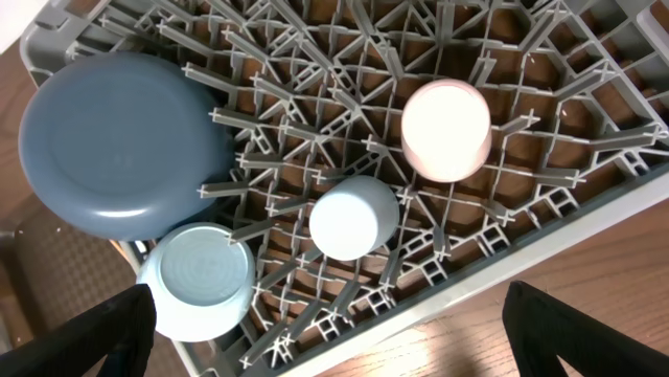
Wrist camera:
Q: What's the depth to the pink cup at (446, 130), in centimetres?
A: 22.8
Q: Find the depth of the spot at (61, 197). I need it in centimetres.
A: 30.6
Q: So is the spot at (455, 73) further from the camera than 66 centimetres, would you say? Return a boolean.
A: False
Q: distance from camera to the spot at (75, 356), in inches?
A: 2.5
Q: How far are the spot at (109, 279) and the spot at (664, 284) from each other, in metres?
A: 0.639
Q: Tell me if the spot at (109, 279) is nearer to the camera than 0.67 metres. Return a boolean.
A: True
